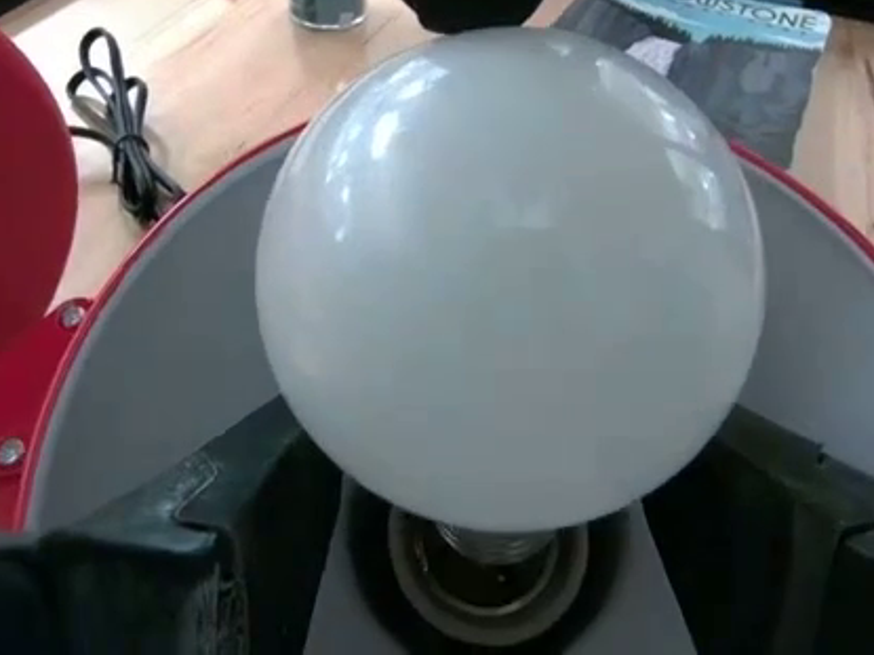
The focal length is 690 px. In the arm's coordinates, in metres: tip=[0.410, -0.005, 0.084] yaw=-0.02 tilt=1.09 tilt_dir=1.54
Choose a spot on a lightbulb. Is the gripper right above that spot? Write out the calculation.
Lightbulb: at (506, 276)
Where the gripper would land: (495, 400)
Gap right in the picture: about -0.004 m
Gap up in the picture: about -0.015 m, after correcting for the viewing angle (in raw pixels, the point is above the landing spot)
Picture right, in the arm's axes = (cos(yaw), sin(yaw)) = (cos(-0.02), sin(-0.02)) = (1.000, -0.020)
Picture up, in the arm's axes = (-sin(yaw), cos(yaw)) = (0.020, 1.000)
Move = gap right * picture right + gap up * picture up = -0.004 * (1.000, -0.020) + (-0.015) * (0.020, 1.000) = (-0.004, -0.015) m
New position = tip + move = (0.410, -0.005) + (-0.004, -0.015) = (0.406, -0.020) m
Length of the move = sqrt((-0.004)^2 + (-0.015)^2) = 0.016 m
Lined up (within 0.02 m)? 0.016 < 0.02, so yes
